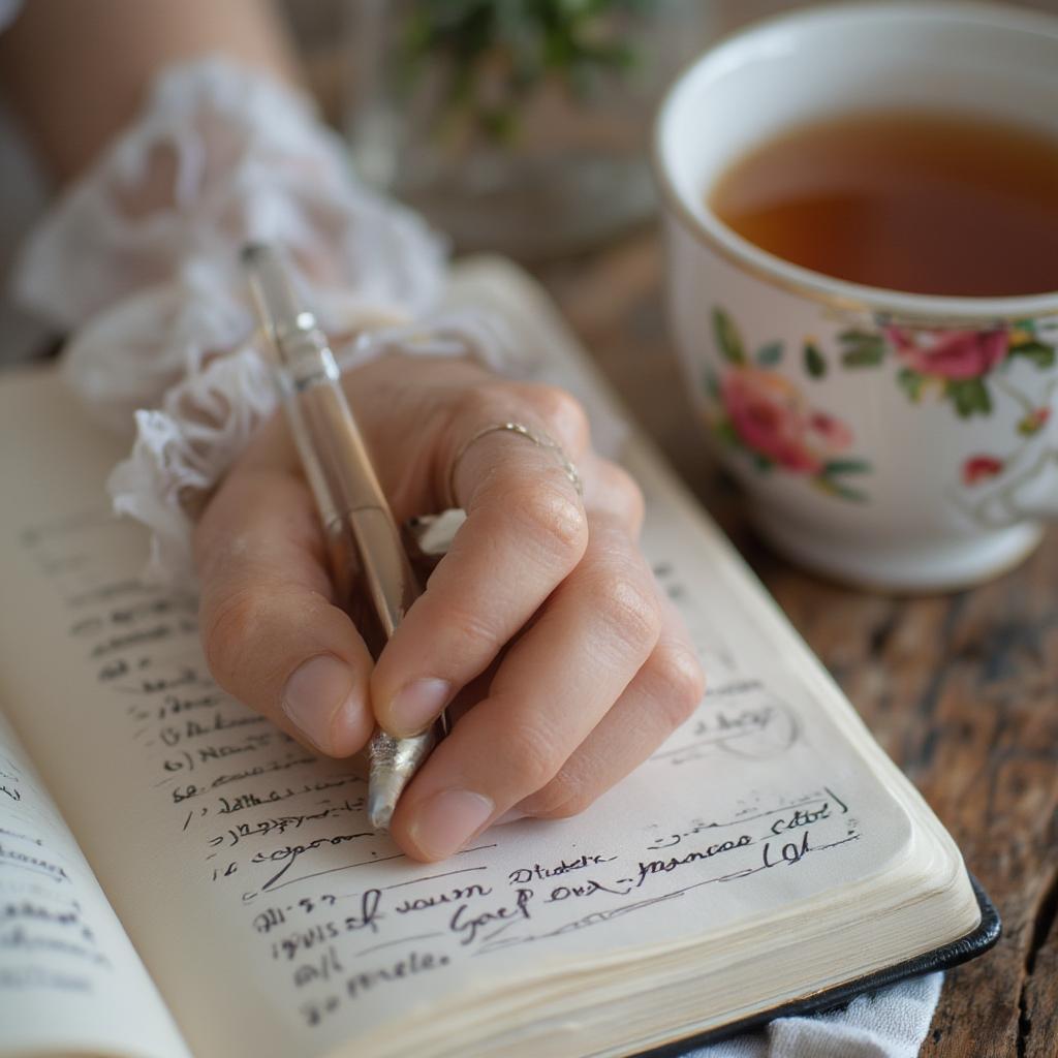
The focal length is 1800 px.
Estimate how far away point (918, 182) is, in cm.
40.2
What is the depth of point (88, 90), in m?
0.457
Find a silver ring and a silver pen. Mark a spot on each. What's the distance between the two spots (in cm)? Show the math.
Silver ring: at (528, 436), depth ≈ 32.2 cm
Silver pen: at (340, 501), depth ≈ 32.5 cm
Difference in the image plane ≈ 3.6 cm
Depth difference = 32.5 - 32.2 = 0.3 cm
Total distance = √(difference in the image plane² + depth difference²) = √(3.6² + 0.3²) = 3.6 cm
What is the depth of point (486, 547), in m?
0.295
